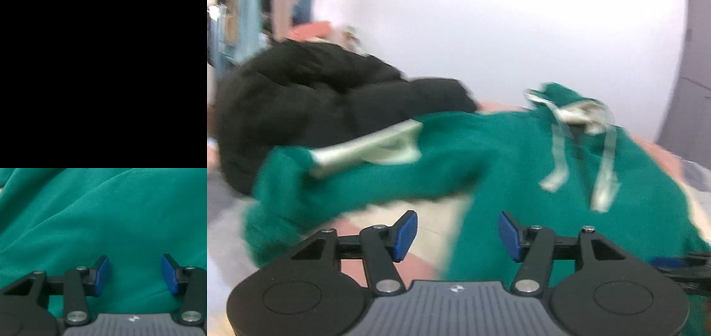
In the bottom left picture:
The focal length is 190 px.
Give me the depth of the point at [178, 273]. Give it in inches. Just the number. 3.8
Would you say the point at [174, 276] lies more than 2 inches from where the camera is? Yes
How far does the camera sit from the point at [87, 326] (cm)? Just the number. 5.8
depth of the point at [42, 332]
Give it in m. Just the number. 0.053
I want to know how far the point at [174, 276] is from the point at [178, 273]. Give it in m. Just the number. 0.003
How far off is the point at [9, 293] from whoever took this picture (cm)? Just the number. 7.6
